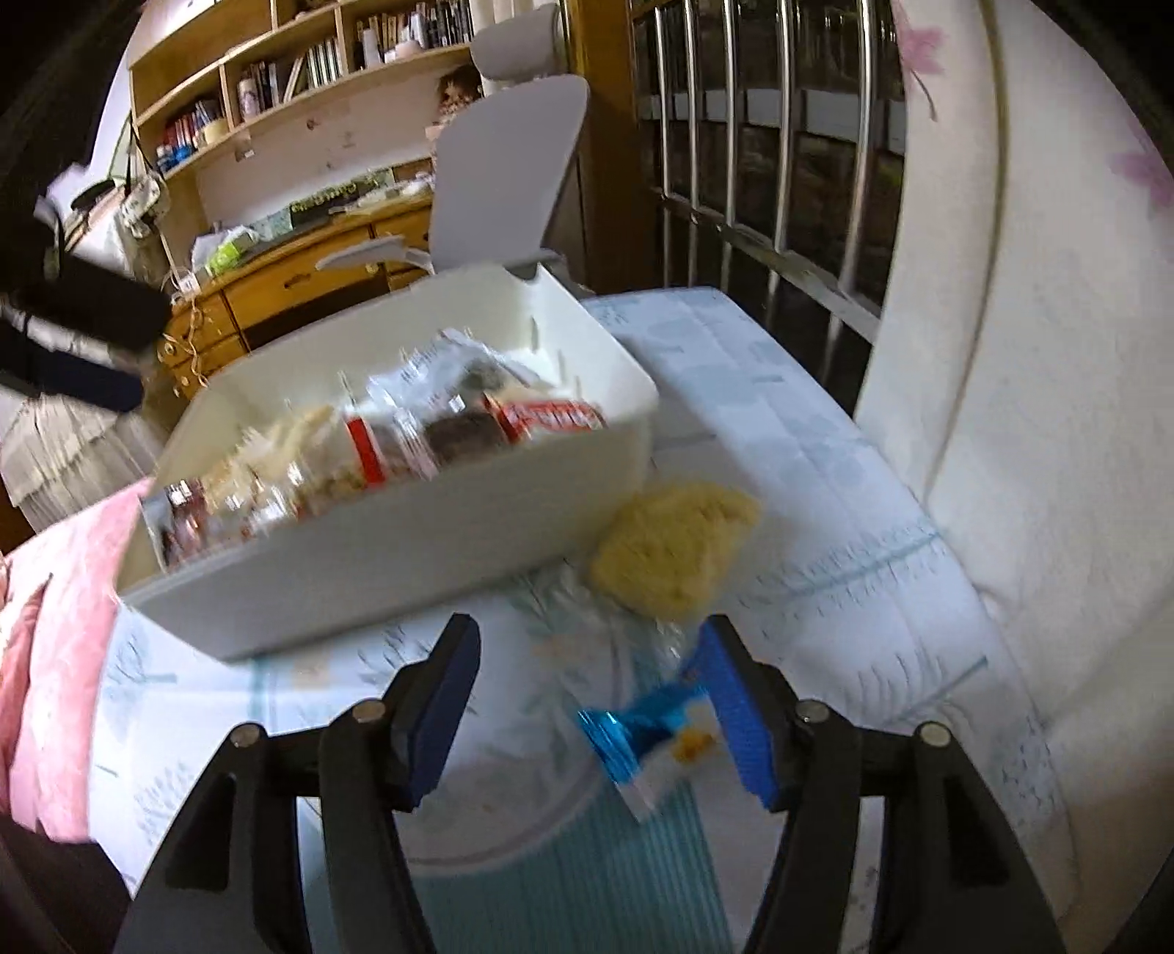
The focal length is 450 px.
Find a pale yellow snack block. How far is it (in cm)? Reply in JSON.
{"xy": [676, 551], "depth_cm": 20.6}
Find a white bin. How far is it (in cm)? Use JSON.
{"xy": [412, 580], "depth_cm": 20.8}
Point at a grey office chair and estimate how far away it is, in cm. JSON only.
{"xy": [507, 169], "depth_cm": 65.2}
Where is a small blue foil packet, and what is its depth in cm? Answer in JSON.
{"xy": [646, 734], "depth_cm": 15.9}
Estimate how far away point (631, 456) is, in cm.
19.6
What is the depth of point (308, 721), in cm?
18.3
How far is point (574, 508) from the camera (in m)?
0.209
